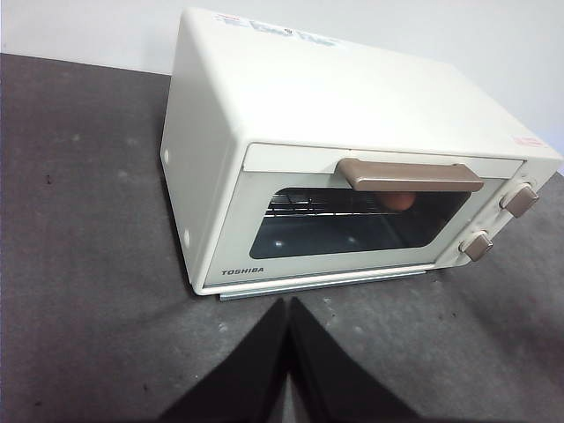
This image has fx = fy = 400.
1. Would you need to slide right to line up with the tan handle at (365, 175)?
(A) No
(B) Yes
(B)
2. The tan handle at (365, 175): still ahead of the fingertips after they advance 40 centimeters in the direction they face?
(A) Yes
(B) No
(B)
